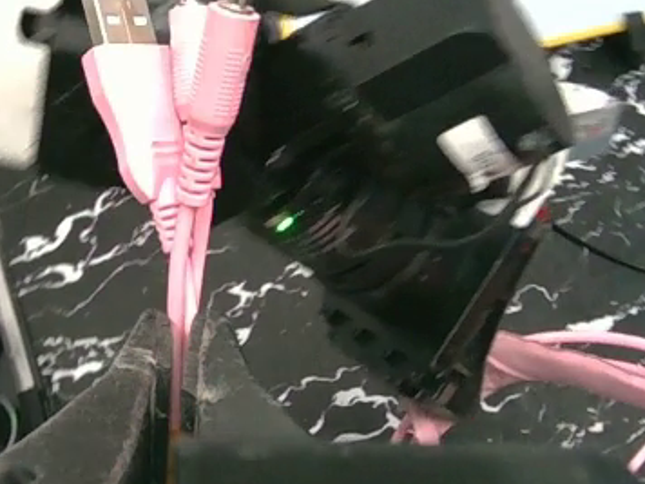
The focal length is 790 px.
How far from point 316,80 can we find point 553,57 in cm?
46.6

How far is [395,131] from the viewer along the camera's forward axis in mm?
252

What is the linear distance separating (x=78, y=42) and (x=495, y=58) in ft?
0.387

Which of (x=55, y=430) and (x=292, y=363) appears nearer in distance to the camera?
(x=55, y=430)

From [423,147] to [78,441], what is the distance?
0.190 metres

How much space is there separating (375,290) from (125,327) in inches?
11.61

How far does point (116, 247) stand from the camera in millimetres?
605

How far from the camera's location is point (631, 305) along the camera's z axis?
1.747ft

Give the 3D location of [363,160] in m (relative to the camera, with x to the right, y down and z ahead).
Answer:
(0.013, -0.027, 0.264)

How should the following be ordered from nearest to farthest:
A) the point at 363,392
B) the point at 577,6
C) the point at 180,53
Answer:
the point at 180,53 < the point at 363,392 < the point at 577,6

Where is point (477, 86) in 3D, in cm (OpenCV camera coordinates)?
(4.5, -4.6, 23.9)

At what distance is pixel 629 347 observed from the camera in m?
0.512

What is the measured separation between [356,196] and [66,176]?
9.9cm

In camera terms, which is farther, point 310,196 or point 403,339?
point 403,339

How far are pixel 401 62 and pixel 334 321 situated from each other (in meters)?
0.168

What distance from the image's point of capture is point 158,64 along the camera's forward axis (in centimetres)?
14.1

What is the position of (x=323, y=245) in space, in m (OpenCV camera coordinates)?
(0.000, 0.001, 0.289)

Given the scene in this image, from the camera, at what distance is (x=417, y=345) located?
341 mm

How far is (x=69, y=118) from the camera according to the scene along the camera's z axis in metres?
0.222

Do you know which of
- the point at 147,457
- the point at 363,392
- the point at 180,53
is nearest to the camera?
the point at 147,457

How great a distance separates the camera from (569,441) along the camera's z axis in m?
0.484

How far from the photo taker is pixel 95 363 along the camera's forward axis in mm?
546

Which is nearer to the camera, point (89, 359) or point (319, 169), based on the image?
point (319, 169)
